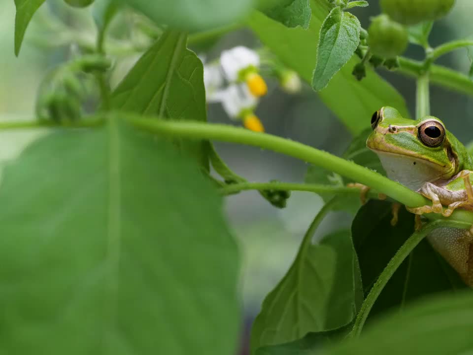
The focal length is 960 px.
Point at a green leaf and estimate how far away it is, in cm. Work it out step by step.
Location: (166, 86)
Endpoints: (150, 48), (204, 165)
Span in the image = √((204 - 150)² + (165 - 48)²) = 129 px
Physical span ≈ 2.0 cm
Distance from the camera = focal length × physical span / span in the image = 960 × 2.0 / 129 = 14.9 cm
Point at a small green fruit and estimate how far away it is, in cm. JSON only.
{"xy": [387, 37], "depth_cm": 15.2}
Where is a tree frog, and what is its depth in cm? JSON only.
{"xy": [453, 190], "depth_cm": 18.0}
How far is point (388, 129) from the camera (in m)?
0.181
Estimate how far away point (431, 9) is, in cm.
14.5
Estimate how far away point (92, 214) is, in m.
0.114
